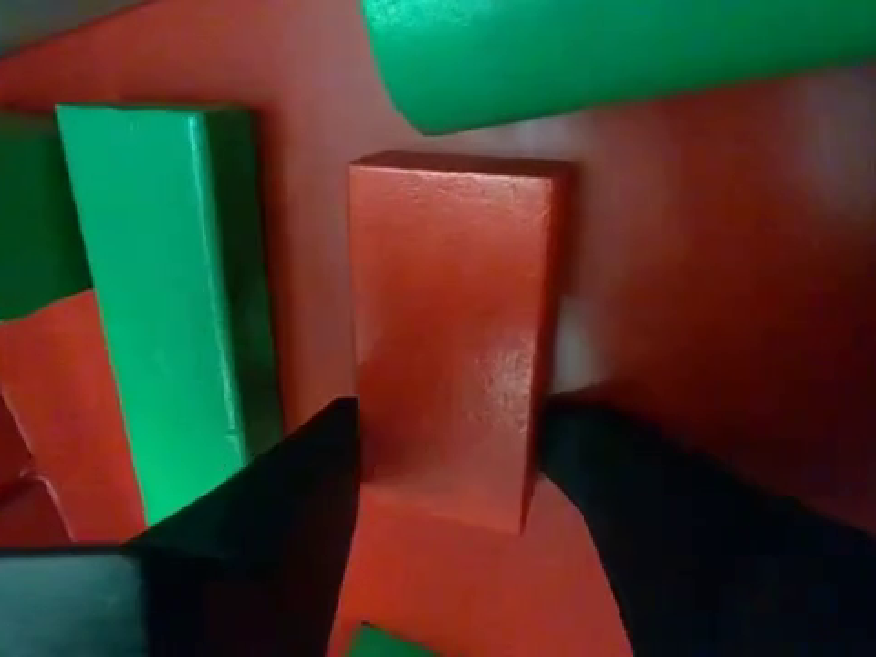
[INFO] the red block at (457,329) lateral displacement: 6 millimeters to the left
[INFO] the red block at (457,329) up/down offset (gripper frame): 24 millimeters up
